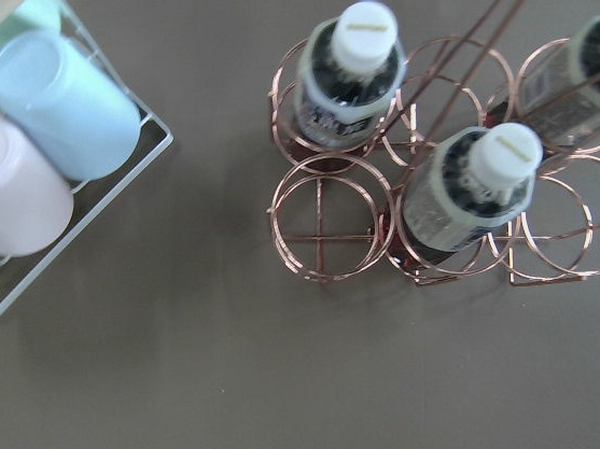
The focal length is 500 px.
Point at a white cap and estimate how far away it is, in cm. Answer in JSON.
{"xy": [365, 32], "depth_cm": 28.9}
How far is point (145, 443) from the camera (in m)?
0.417
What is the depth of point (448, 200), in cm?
29.3
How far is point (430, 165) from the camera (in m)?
0.302
